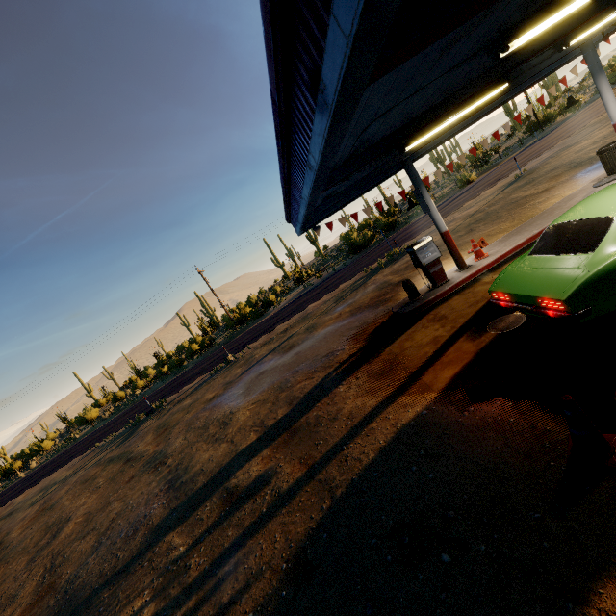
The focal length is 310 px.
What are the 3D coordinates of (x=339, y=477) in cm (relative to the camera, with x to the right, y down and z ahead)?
(50, 274, 497)

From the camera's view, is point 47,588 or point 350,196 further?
point 350,196

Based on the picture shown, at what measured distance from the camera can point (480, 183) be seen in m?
24.5

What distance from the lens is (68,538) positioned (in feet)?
31.7

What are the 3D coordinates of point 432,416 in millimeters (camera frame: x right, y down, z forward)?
(2012, 1748, 4973)

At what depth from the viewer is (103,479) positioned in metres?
13.2

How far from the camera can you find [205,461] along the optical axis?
28.1 ft

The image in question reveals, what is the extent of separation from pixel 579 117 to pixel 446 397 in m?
31.8

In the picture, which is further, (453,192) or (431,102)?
(453,192)

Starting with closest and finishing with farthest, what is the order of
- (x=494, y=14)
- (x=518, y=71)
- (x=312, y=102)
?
1. (x=312, y=102)
2. (x=494, y=14)
3. (x=518, y=71)

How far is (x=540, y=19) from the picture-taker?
395cm

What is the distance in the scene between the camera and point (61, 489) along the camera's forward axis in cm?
1620

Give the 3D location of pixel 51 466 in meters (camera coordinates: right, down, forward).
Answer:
(-21.15, 13.05, 25.39)

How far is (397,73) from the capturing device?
3.09 metres

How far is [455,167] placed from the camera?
4922cm

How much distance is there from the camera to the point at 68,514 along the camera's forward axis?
11.7 metres

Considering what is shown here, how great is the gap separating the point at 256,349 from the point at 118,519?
10.5 meters

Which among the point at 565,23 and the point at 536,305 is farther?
the point at 565,23

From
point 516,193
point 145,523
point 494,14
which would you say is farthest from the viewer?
point 516,193

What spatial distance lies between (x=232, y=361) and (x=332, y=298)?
24.0 ft

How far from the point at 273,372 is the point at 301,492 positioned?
24.0 ft

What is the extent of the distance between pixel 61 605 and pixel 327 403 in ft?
23.1

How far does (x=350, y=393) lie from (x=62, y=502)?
15350mm
